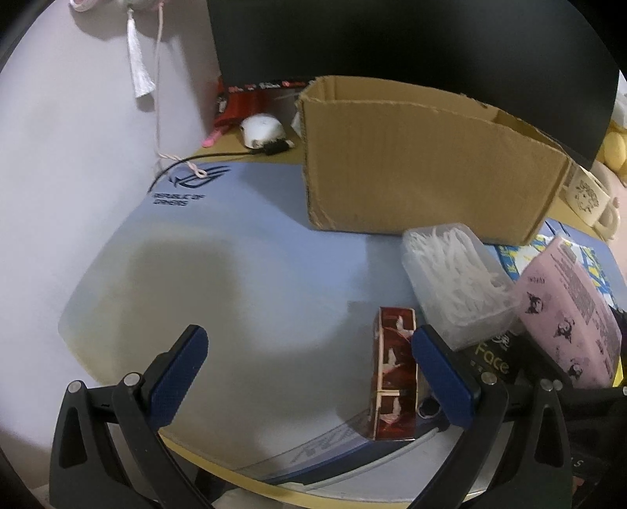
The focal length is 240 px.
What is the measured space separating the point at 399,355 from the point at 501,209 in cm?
13.7

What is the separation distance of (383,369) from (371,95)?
26.5 centimetres

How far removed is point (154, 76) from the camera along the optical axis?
0.233m

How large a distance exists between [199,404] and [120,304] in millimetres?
117

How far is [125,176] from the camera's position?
24.8cm

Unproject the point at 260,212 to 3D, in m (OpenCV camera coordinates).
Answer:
(-0.046, -0.042, 0.220)

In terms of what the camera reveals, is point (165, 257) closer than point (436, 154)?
No

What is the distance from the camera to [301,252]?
0.609ft

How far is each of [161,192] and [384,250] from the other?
0.910 feet

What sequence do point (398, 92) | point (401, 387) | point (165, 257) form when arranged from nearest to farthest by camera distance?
1. point (401, 387)
2. point (165, 257)
3. point (398, 92)

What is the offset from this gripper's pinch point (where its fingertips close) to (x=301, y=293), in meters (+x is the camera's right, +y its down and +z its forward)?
(-0.006, -0.010, 0.032)

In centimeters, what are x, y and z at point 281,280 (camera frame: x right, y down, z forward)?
(-2.0, 1.7, 16.9)

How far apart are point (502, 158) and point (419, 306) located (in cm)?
11.8

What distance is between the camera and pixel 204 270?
0.179 metres

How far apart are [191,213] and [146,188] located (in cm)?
14.5

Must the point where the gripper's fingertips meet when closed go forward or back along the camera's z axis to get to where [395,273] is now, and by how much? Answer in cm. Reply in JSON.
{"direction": "forward", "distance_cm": 3.9}

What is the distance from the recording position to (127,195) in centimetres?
26.0

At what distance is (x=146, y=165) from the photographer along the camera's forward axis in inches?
11.10

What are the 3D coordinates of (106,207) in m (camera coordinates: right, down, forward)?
(-0.266, -0.065, 0.227)

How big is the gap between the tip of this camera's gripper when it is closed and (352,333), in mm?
31

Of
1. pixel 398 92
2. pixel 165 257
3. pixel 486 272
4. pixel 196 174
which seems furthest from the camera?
pixel 196 174

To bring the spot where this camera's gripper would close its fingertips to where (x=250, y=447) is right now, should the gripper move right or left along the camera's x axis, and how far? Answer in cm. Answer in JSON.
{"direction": "left", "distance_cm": 3.2}

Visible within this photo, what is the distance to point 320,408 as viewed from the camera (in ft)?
0.370

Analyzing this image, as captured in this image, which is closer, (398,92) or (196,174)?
(398,92)

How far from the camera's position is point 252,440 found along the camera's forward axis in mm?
100

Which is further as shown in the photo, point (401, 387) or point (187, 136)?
point (187, 136)

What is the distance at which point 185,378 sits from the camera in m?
0.077
